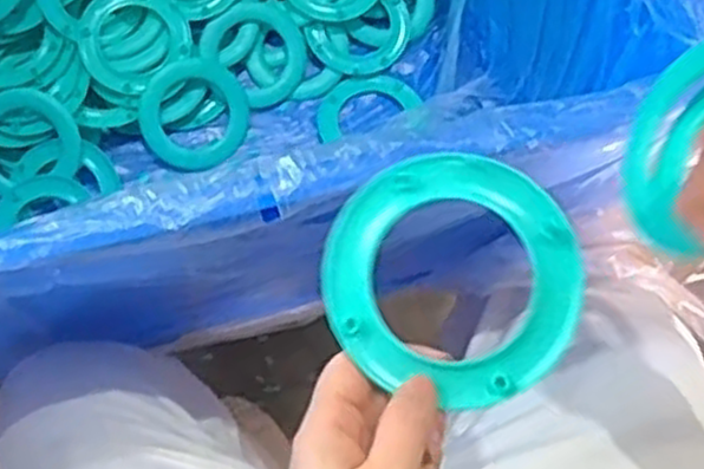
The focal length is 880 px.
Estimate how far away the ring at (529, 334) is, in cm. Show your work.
Edges: (319, 280), (585, 280)
Physical span ≈ 11.4 cm
Span in pixels = 585 − 319 = 266 px
Depth = focal length × physical span / span in pixels = 880 × 11.4 / 266 = 37.7 cm
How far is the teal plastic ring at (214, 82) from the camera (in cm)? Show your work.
Edges: (193, 58), (193, 170)
Physical span ≈ 11.0 cm
Span in pixels = 170 − 58 = 112 px
Depth = focal length × physical span / span in pixels = 880 × 11.0 / 112 = 86.4 cm
